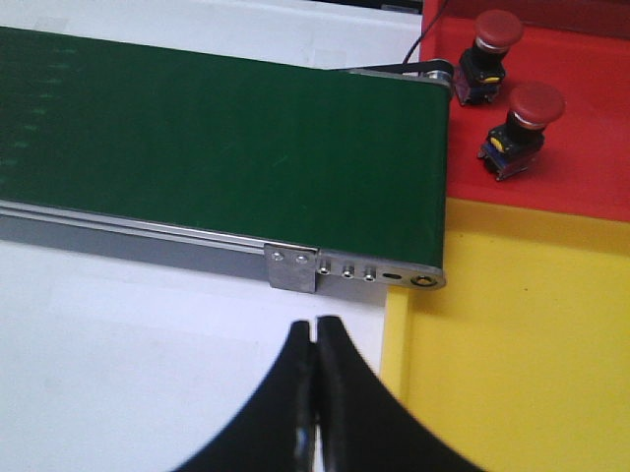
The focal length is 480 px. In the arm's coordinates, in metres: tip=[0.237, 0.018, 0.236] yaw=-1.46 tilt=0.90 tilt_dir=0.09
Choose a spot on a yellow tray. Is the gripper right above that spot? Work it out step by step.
Yellow tray: at (522, 344)
Where the gripper would land: (317, 459)
Offset right in the picture: about 0.145 m
Offset up in the picture: about 0.071 m
Picture right, in the arm's axes = (cos(yaw), sin(yaw)) = (cos(-1.46), sin(-1.46)) = (0.111, -0.994)
Picture up, in the arm's axes = (-sin(yaw), cos(yaw)) = (0.994, 0.111)
Move = offset right * picture right + offset up * picture up = 0.145 * (0.111, -0.994) + 0.071 * (0.994, 0.111) = (0.087, -0.136) m
Goal = tip + move = (0.237, 0.018) + (0.087, -0.136) = (0.324, -0.118) m
Distance to move = sqrt(0.087^2 + (-0.136)^2) = 0.161 m
Lined up (within 0.02 m)? 0.161 >= 0.02, so no
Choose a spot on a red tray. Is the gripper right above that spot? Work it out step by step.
Red tray: at (581, 138)
Where the gripper would land: (317, 459)
Offset right in the picture: about 0.238 m
Offset up in the picture: about 0.254 m
Picture right, in the arm's axes = (cos(yaw), sin(yaw)) = (cos(-1.46), sin(-1.46)) = (0.111, -0.994)
Picture up, in the arm's axes = (-sin(yaw), cos(yaw)) = (0.994, 0.111)
Move = offset right * picture right + offset up * picture up = 0.238 * (0.111, -0.994) + 0.254 * (0.994, 0.111) = (0.279, -0.208) m
Goal = tip + move = (0.237, 0.018) + (0.279, -0.208) = (0.516, -0.190) m
Distance to move = sqrt(0.279^2 + (-0.208)^2) = 0.348 m
Lined up (within 0.02 m)? 0.348 >= 0.02, so no
